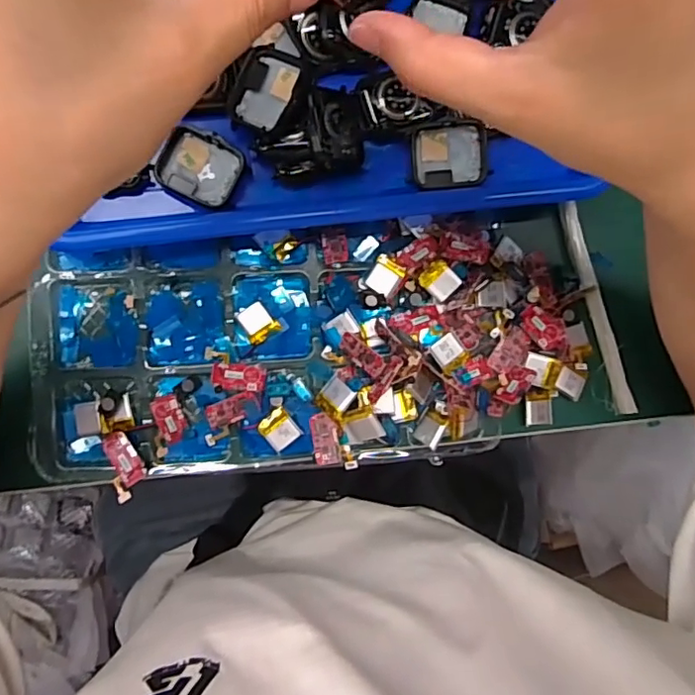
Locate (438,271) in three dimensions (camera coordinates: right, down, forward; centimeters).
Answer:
(5.1, -4.3, 32.3)

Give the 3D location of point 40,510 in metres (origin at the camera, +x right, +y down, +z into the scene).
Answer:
(-0.435, 0.231, 0.805)

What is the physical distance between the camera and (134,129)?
149 mm

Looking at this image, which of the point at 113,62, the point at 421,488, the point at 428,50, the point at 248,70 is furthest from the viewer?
the point at 421,488

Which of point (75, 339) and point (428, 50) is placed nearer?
point (428, 50)

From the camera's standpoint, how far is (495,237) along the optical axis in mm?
333

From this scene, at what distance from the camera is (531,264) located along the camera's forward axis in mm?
346

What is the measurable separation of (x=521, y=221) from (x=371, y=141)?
0.107m

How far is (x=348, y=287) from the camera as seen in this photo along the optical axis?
332 millimetres

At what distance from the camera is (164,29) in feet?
0.466

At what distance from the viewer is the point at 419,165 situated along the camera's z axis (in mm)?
325

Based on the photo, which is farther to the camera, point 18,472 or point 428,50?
point 18,472

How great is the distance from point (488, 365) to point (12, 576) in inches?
31.88

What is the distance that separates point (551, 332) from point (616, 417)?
0.254 ft

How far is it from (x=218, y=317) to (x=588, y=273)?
0.734ft

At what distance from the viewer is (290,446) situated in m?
0.329

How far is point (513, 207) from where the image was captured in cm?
34.8

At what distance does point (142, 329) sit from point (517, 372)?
219 mm

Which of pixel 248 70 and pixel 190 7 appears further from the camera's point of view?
pixel 248 70

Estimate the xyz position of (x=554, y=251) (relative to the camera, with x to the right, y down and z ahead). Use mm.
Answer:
(131, -60, 360)

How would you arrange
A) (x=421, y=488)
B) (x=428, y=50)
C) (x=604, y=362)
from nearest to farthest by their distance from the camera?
(x=428, y=50) → (x=604, y=362) → (x=421, y=488)

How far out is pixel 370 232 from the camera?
0.336 metres

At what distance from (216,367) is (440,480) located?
0.721 feet
